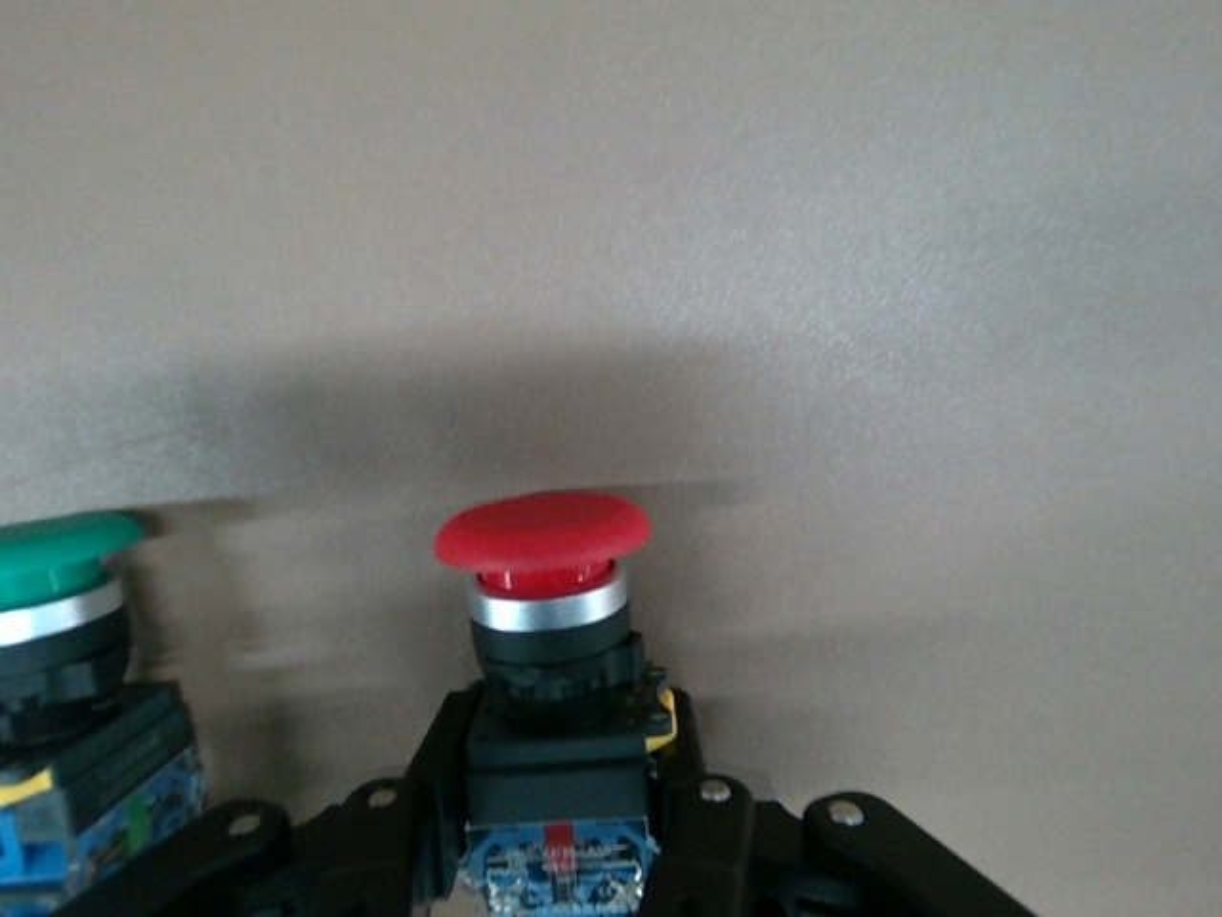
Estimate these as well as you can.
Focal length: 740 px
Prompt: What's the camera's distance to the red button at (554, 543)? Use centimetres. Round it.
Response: 13 cm

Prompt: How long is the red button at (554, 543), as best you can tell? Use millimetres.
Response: 37 mm

